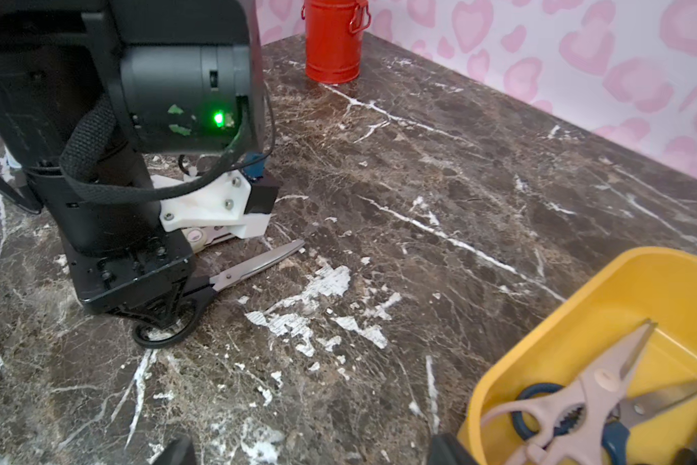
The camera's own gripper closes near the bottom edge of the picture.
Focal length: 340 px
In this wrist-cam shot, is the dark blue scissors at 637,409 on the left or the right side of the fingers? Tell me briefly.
Hmm, right.
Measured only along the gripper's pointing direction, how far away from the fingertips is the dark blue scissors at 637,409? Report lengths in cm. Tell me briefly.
11.2 cm along the approach axis.
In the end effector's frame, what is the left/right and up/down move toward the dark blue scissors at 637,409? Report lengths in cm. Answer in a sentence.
Aligning the claw with the dark blue scissors at 637,409 in the tool frame takes 23.2 cm to the right and 10.6 cm down.
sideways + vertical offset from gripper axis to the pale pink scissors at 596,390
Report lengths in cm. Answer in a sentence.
The in-plane displacement from the gripper axis to the pale pink scissors at 596,390 amounts to 19.9 cm to the right and 9.1 cm down.
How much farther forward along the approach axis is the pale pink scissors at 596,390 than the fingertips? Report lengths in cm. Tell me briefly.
11.3 cm ahead.
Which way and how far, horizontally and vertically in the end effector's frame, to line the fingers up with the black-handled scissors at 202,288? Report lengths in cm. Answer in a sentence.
Move 9.4 cm to the left and 6.8 cm down.
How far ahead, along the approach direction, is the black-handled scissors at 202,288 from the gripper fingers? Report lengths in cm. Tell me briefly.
Around 20.0 cm forward.
